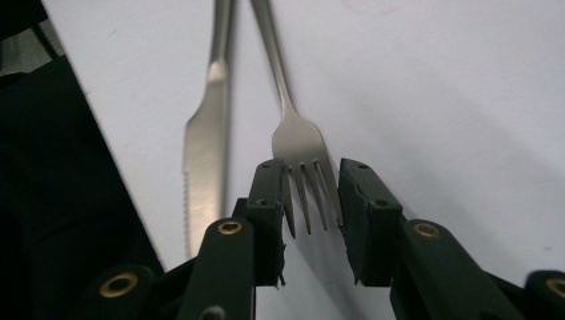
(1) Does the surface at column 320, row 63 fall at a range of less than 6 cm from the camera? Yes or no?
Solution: No.
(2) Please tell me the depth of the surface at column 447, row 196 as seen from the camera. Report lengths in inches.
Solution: 4.4
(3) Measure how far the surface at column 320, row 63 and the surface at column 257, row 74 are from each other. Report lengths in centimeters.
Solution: 3.3
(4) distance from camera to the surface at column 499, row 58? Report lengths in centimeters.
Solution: 13.1
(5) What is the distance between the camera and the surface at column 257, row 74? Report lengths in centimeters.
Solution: 15.0
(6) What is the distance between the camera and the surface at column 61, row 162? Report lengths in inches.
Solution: 9.4
